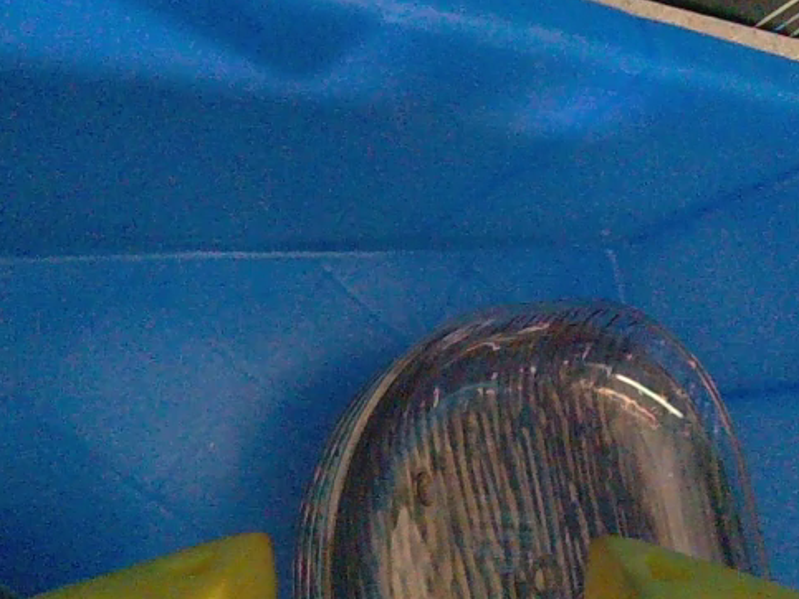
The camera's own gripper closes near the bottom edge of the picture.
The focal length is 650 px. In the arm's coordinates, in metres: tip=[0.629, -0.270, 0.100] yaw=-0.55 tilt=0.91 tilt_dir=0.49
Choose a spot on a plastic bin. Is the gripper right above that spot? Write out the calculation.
Plastic bin: pixel (205, 172)
Going straight down, the gripper lands at: (314, 556)
Error right in the picture ≈ -0.032 m
Error up in the picture ≈ 0.066 m
Picture right, in the arm's axes = (cos(yaw), sin(yaw)) = (cos(-0.55), sin(-0.55)) = (0.853, -0.523)
Picture up, in the arm's axes = (-sin(yaw), cos(yaw)) = (0.523, 0.853)
Move = error right * picture right + error up * picture up = -0.032 * (0.853, -0.523) + 0.066 * (0.523, 0.853) = (0.007, 0.073) m
New position = tip + move = (0.629, -0.270) + (0.007, 0.073) = (0.636, -0.197) m
Distance to move = sqrt(0.007^2 + 0.073^2) = 0.073 m
Lined up (within 0.02 m)? 0.073 >= 0.02, so no
